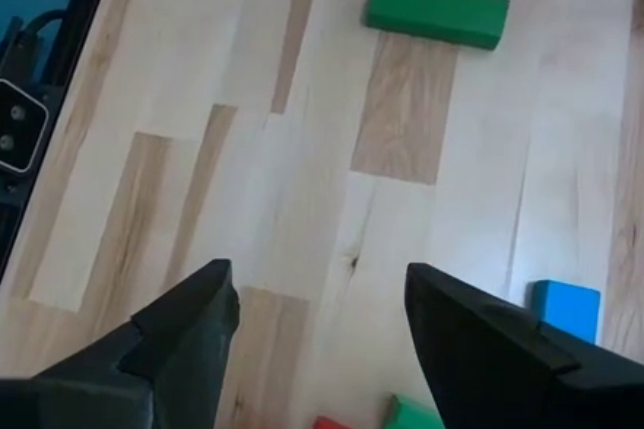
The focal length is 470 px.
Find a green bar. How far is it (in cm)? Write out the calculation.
Pixel: (437, 13)
Endpoints: (370, 1), (504, 25)
Span in the image = √((504 − 370)² + (25 − 1)²) = 136 px
Actual span ≈ 7.3 cm
Distance from the camera = focal length × actual span / span in the image = 470 × 7.3 / 136 = 25.2 cm
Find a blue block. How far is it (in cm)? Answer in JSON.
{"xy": [564, 304], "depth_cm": 21.5}
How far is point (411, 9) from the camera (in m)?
0.26
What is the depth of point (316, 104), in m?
0.27
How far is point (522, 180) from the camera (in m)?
0.24
